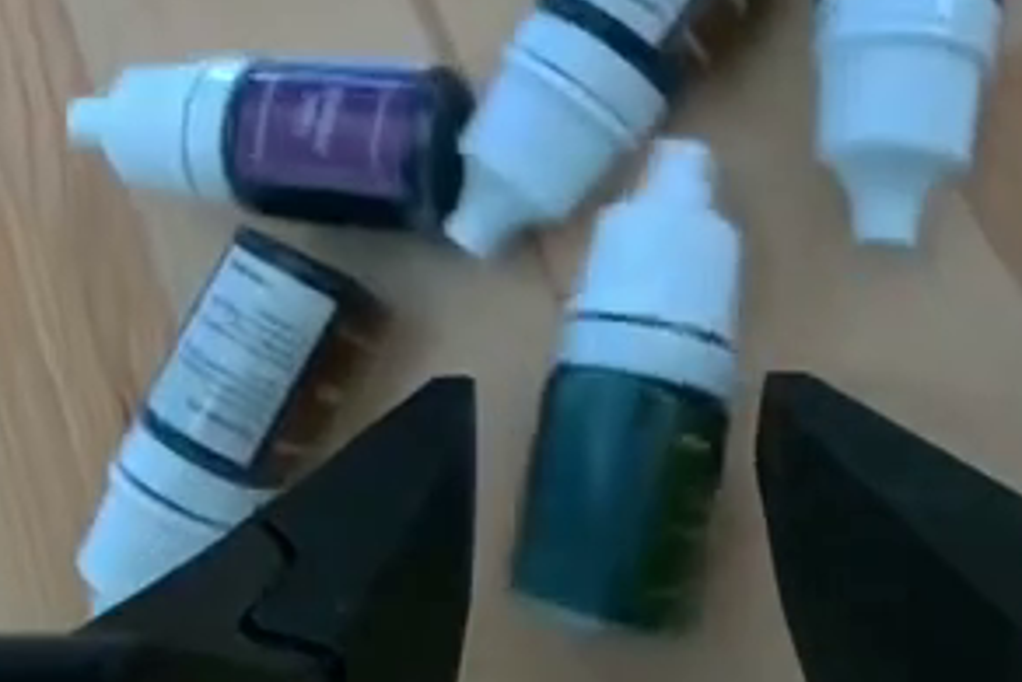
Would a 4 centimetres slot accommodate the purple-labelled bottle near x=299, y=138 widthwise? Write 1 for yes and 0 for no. 1
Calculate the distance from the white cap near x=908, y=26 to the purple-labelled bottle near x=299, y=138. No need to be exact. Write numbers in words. six centimetres
